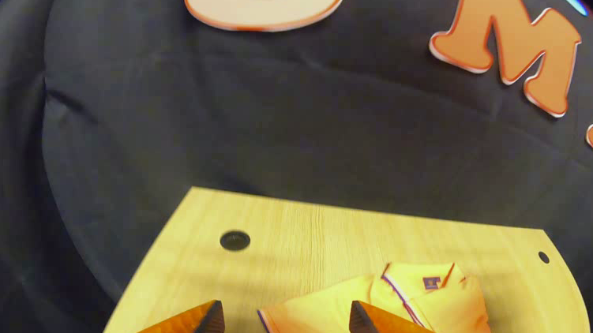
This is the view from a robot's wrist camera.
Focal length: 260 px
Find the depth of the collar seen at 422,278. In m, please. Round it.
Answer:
0.36
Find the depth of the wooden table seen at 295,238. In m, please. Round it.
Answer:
0.46
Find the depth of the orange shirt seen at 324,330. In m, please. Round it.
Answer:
0.27
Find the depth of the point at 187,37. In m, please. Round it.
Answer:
0.36
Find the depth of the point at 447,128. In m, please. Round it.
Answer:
0.40
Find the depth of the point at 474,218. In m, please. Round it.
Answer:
0.52
